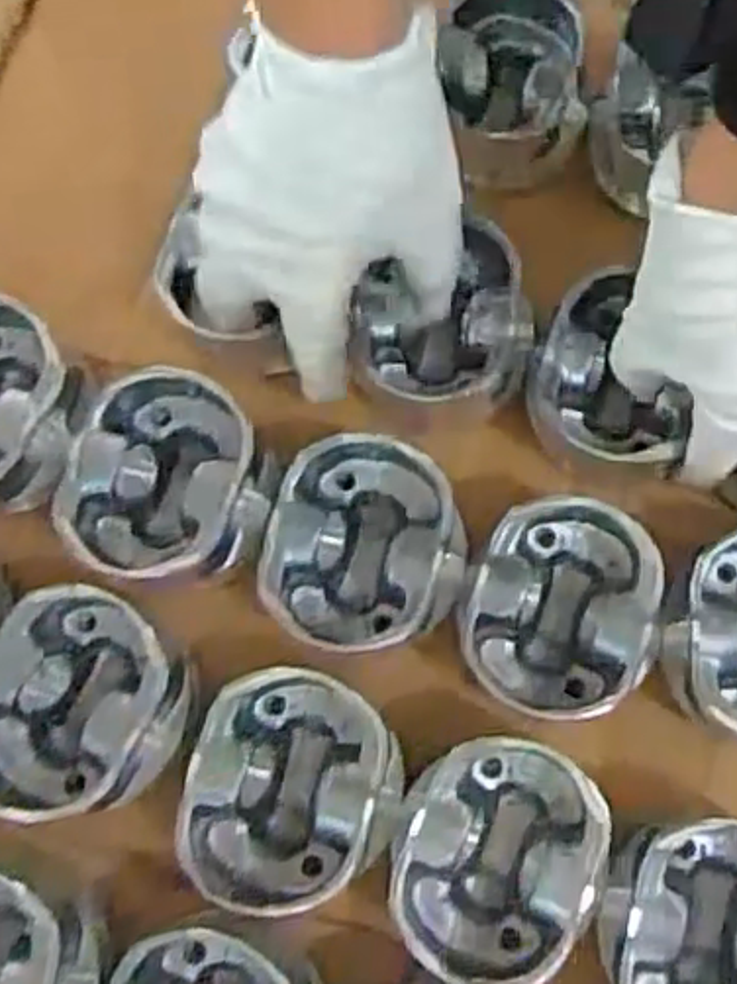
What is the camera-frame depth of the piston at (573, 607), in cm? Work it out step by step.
Edge pixels: (560, 495), (560, 721)
True size across the view ≈ 9.2 cm
Size in pixels = 721 − 495 = 226 px
Focal length ≈ 1090 px
Distance = focal length × true size / size in pixels = 1090 × 9.2 / 226 = 44.4 cm
